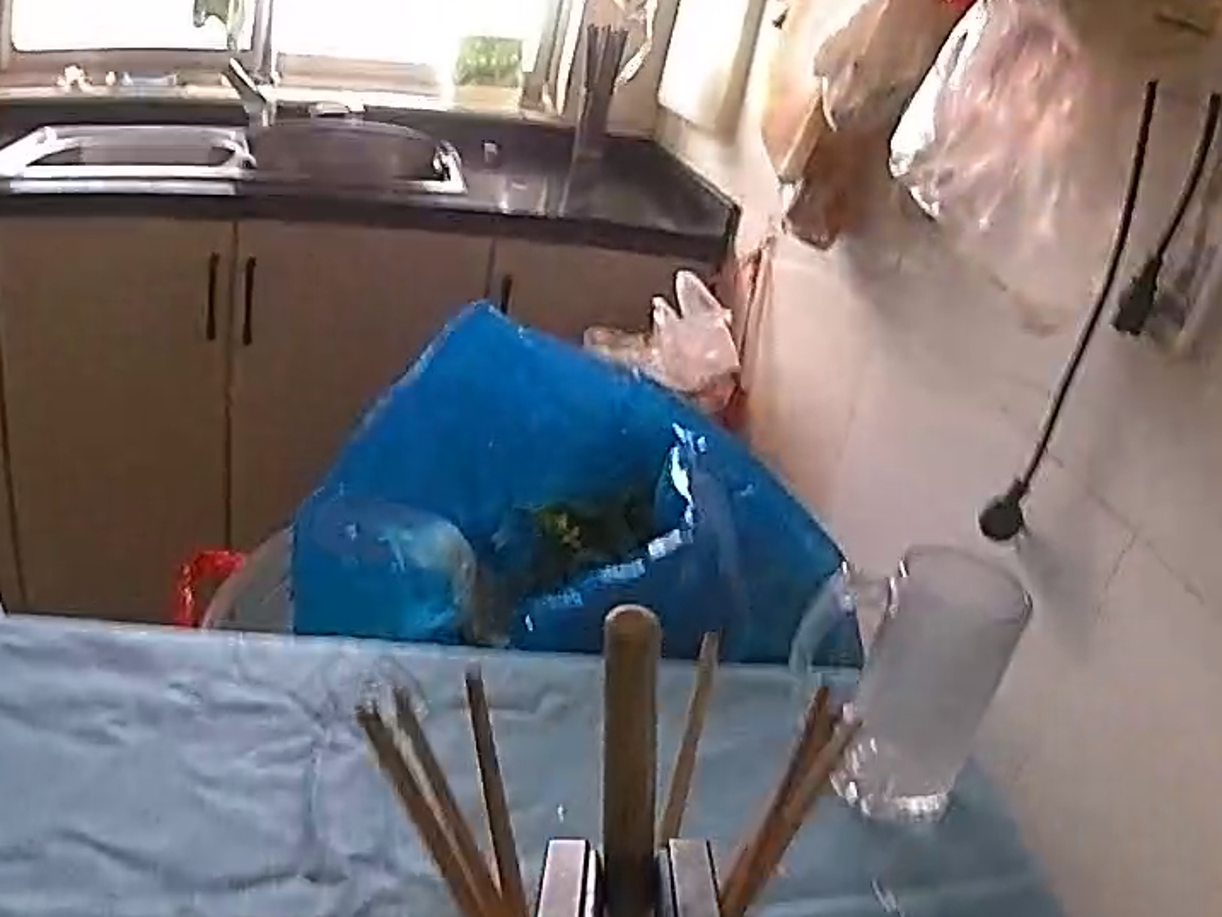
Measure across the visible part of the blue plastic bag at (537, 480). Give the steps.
True span ≈ 40.2 cm
Endpoints: (331, 464), (799, 501)
Apparent span = sqrt((799 - 331)^2 + (501 - 464)^2) = 469 px
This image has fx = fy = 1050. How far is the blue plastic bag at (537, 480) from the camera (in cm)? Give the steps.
Distance from the camera = focal length * true span / apparent span = 1050 * 40.2 / 469 = 90.0 cm
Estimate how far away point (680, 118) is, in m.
1.62
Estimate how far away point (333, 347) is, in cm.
144.5
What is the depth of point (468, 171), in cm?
157.6
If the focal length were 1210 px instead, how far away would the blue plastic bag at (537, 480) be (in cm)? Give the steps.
Distance from the camera = focal length * true span / apparent span = 1210 * 40.2 / 469 = 103.7 cm
